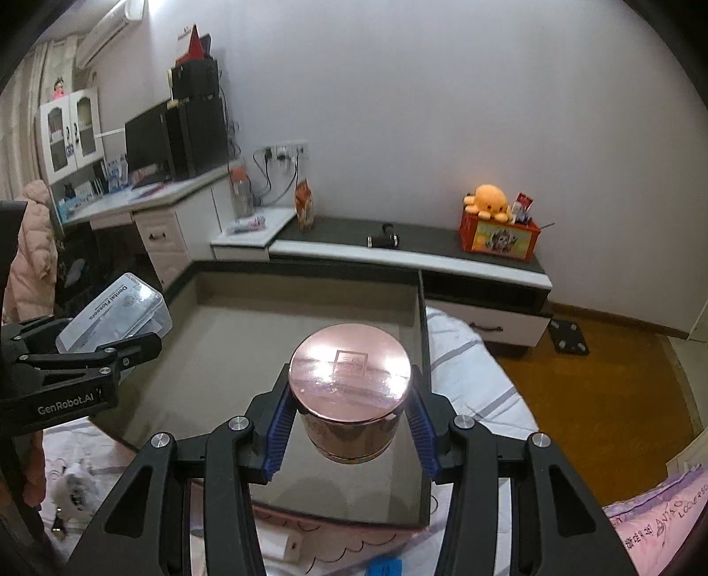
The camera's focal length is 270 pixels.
Prompt: Could you estimate how far the tray at pixel (405, 484) is from the camera?
(A) 0.337 meters
(B) 0.164 meters
Response: B

Prompt: Can you see whether the surface at (494, 399) or the surface at (197, 223) is farther from the camera?
(A) the surface at (494, 399)
(B) the surface at (197, 223)
Response: B

Prompt: Which sits in front relative to the camera, the surface at (271, 179) or the surface at (167, 304)?
(A) the surface at (271, 179)
(B) the surface at (167, 304)
Response: B

Prompt: how far the tray at pixel (405, 484) from the surface at (197, 223)
(A) 0.572 meters
(B) 0.826 meters
(C) 1.192 meters
(D) 0.396 meters
Response: C

Prompt: Estimate depth: the surface at (286, 498).
(A) 0.079 meters
(B) 0.157 meters
Response: B

Prompt: Between the surface at (467, 294) and the surface at (325, 478), which is further from where the shot was taken?
(A) the surface at (467, 294)
(B) the surface at (325, 478)
Response: A

Prompt: Please determine how far apart the surface at (286, 498) and the surface at (167, 304) are.
(A) 0.239 meters
(B) 0.147 meters
(C) 0.390 meters
(D) 0.636 meters
Response: A

